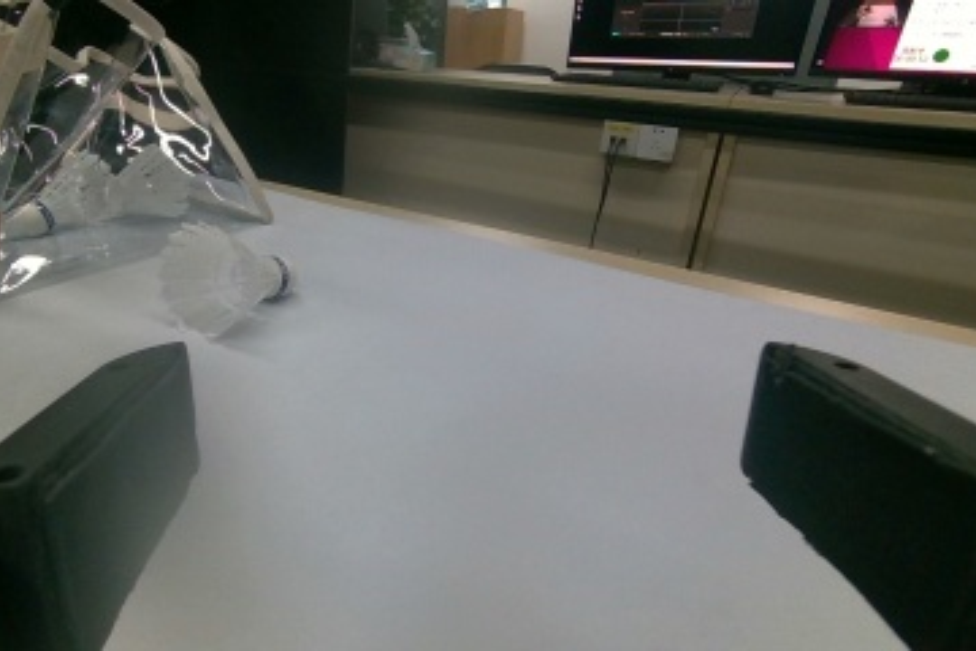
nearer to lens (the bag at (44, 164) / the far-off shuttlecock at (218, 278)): the far-off shuttlecock
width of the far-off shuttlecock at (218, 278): 0.058 meters
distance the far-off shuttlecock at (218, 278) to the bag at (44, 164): 0.154 meters
